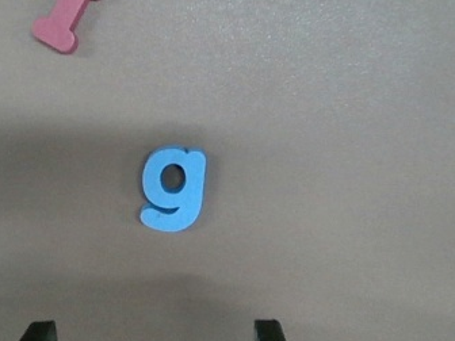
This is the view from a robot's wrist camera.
[request] Roughly how long would you say the blue letter is? Report lengths in millimeters. Number only.
[reply] 32
[request] How far does the blue letter lie from the point of view of this shot? Report lengths in millimeters. Number only.
[reply] 203
[request] Can you tell whether the blue letter is broader than 48 mm? True or false?
[reply] false
